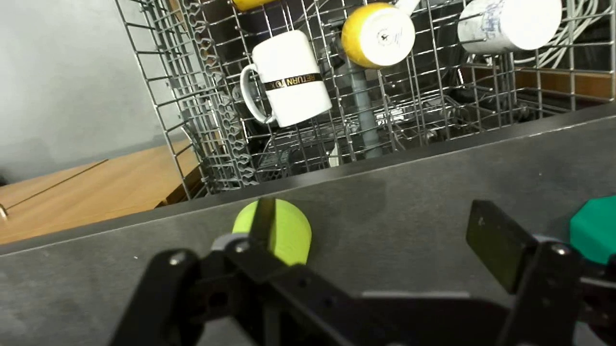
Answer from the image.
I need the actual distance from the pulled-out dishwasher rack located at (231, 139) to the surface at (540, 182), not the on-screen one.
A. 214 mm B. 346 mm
B
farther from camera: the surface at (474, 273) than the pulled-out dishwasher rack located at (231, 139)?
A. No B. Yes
A
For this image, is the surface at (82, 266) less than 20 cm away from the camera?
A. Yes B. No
B
